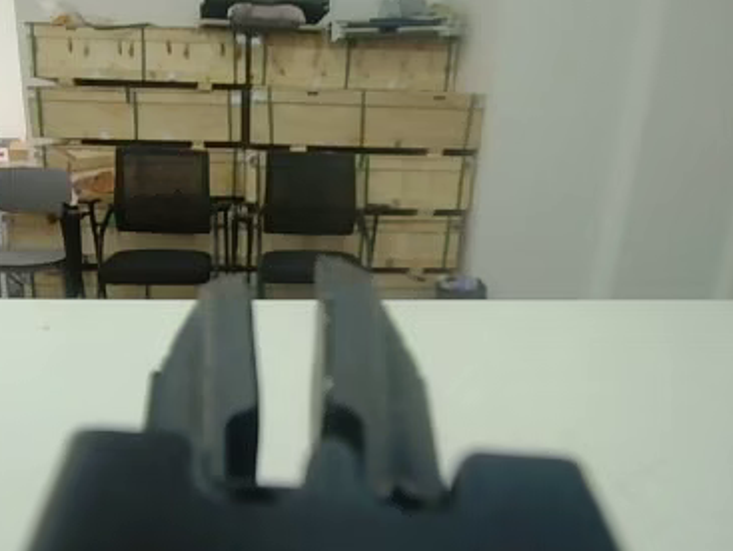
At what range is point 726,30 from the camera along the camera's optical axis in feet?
8.582

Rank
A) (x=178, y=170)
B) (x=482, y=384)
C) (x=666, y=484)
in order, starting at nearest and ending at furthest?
(x=666, y=484) → (x=482, y=384) → (x=178, y=170)

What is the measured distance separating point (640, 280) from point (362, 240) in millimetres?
1270

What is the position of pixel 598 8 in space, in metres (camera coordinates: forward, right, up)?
(2.820, 0.982, 1.138)

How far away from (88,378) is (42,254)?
2275mm

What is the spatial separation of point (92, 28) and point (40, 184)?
0.860 m

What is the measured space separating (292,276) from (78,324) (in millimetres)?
2093

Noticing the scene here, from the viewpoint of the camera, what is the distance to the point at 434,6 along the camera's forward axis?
315.5 cm

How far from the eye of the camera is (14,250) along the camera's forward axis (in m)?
2.473

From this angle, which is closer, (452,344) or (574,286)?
(452,344)

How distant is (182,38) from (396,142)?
1141 mm

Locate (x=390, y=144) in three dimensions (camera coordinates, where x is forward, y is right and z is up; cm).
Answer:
(303.5, 11.0, 64.1)

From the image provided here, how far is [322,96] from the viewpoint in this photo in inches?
115.83

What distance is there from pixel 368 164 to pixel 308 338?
2.525 m

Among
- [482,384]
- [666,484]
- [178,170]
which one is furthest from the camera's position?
[178,170]

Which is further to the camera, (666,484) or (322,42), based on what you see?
(322,42)

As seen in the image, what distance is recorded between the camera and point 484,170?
10.259 feet

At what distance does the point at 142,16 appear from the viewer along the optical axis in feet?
9.589

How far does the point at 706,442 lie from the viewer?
15.99 inches

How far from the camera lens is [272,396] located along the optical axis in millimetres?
422

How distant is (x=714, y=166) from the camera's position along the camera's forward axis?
2679 mm

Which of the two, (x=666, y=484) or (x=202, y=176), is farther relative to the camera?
(x=202, y=176)

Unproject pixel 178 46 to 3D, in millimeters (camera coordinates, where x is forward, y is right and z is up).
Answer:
(2846, -900, 1093)
